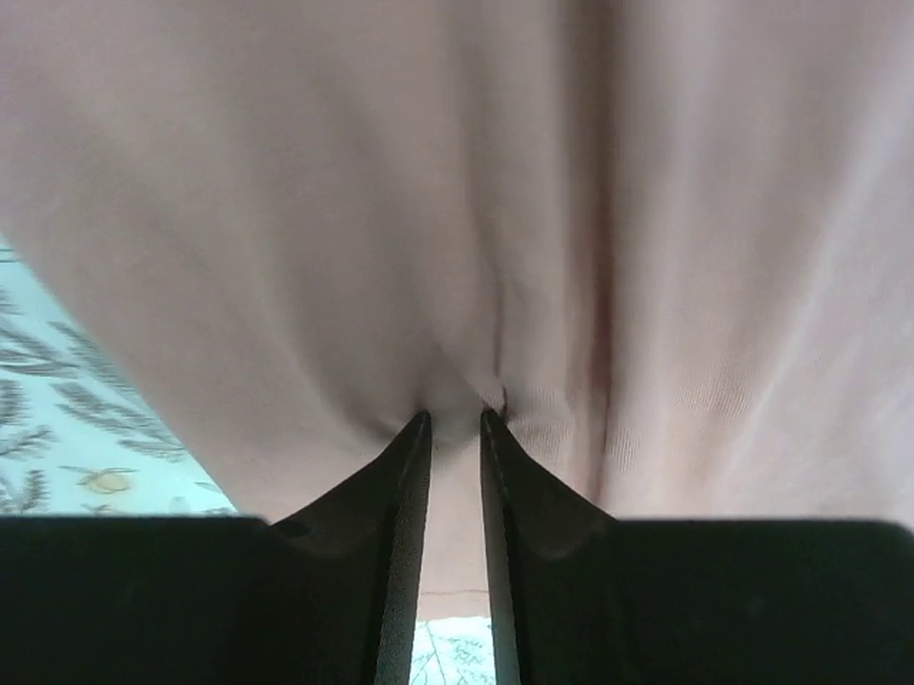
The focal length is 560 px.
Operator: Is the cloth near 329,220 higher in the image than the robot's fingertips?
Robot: Yes.
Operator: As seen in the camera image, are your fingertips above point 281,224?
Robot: No.
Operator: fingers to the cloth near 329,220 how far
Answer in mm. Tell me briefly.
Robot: It's 62 mm.
